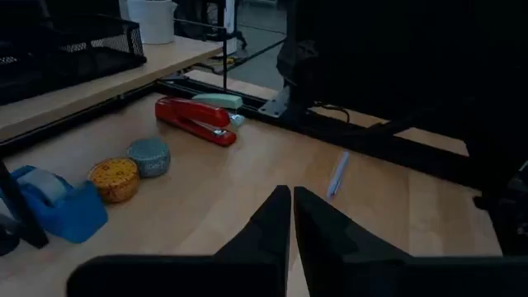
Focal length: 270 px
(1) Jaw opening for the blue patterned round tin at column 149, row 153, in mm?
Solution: About 51 millimeters.
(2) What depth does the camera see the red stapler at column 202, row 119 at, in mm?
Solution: Approximately 508 millimeters.
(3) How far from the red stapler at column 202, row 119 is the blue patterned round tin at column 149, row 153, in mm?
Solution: Around 134 millimeters, point to point.
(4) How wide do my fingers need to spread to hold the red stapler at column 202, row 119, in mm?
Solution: I'd say 62 millimeters.
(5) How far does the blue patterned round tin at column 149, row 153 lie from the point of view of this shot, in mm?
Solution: Around 404 millimeters.
